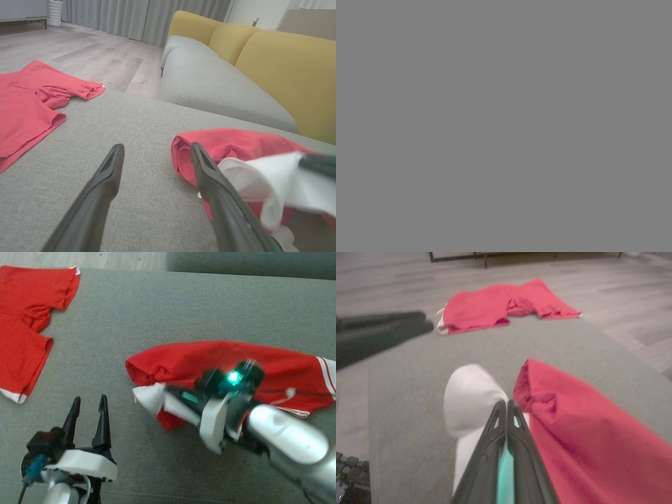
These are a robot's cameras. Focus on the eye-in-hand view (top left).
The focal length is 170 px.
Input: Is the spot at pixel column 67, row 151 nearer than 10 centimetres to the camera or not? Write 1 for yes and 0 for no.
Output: 0
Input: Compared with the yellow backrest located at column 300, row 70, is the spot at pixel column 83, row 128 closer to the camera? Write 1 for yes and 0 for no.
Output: 1
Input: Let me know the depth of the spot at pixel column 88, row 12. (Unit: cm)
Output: 327.0 centimetres
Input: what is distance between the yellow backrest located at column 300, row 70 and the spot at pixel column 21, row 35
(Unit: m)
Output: 2.731 metres
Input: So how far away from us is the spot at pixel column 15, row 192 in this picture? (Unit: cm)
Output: 16.4 centimetres
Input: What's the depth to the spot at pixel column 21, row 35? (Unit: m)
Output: 1.905 metres
